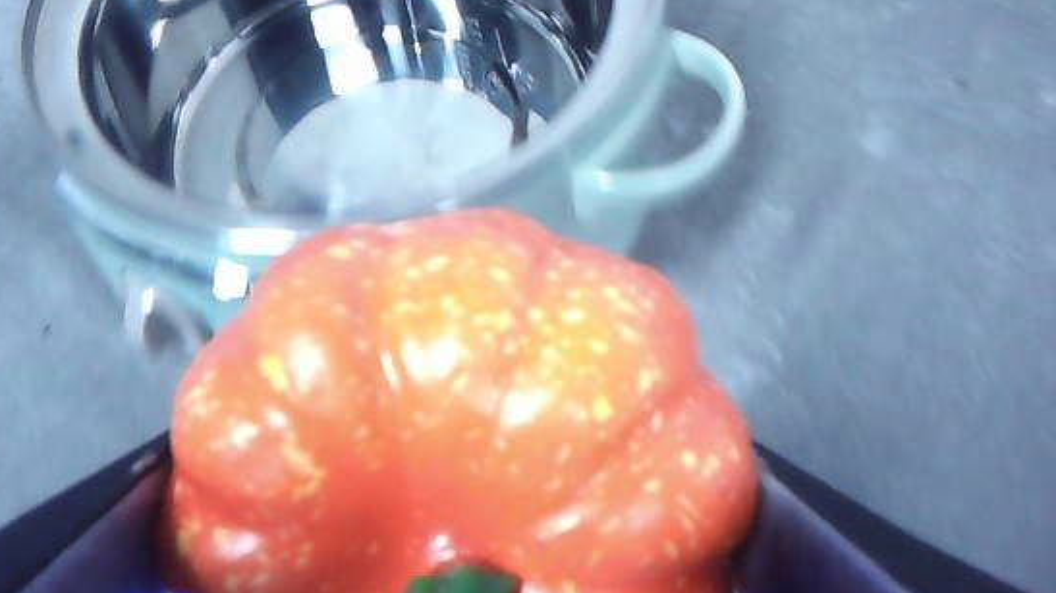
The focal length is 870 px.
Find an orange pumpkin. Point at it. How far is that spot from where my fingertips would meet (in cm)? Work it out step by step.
Where the fingertips would meet: pixel (452, 453), depth ≈ 13.4 cm
Orange pumpkin: pixel (458, 462), depth ≈ 9.3 cm
Forward = object depth − fingertip depth = 9.3 − 13.4 = -4.1 cm
Right of the fingertips ≈ 0.1 cm
Down from the fingertips ≈ -0.7 cm
Total distance = √(forward² + right² + down²) = √((-4.1)² + 0.1² + (-0.7)²) = 4.2 cm
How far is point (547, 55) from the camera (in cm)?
41.7
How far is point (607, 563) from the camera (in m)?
0.092
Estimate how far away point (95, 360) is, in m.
0.408
